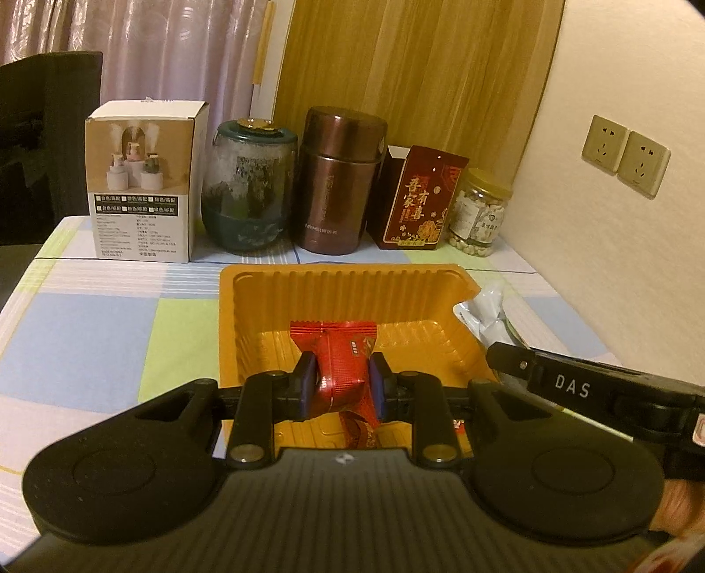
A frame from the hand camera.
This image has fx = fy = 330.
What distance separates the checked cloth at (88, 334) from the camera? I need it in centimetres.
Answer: about 25.3 cm
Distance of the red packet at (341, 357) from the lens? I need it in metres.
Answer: about 0.151 m
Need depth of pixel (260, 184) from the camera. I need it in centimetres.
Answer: about 37.7 cm
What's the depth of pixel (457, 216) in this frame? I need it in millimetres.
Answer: about 556 mm
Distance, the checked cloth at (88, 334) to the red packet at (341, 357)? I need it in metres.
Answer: about 0.273 m
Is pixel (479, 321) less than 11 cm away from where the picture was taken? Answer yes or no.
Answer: no
